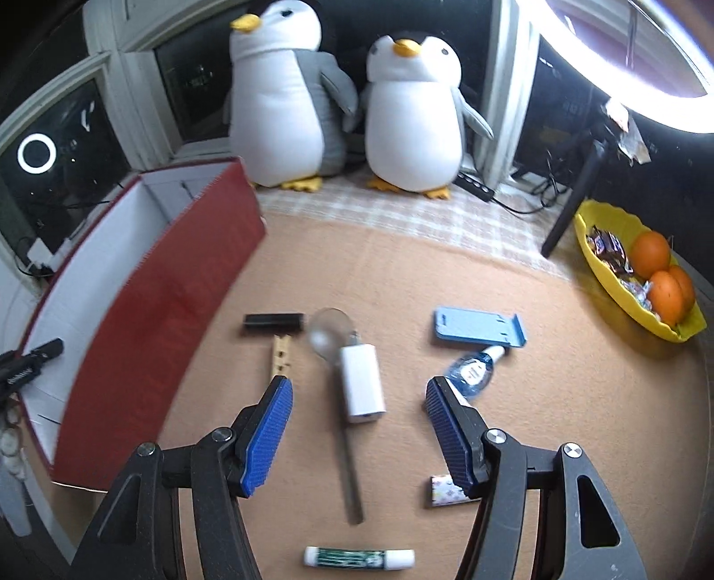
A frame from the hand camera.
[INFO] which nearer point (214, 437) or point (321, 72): point (214, 437)
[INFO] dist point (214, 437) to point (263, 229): 25.8 centimeters
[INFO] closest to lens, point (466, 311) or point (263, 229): point (466, 311)
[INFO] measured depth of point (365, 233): 28.9 centimeters
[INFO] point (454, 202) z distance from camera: 31.9 centimeters
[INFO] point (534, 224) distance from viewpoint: 29.8 centimeters
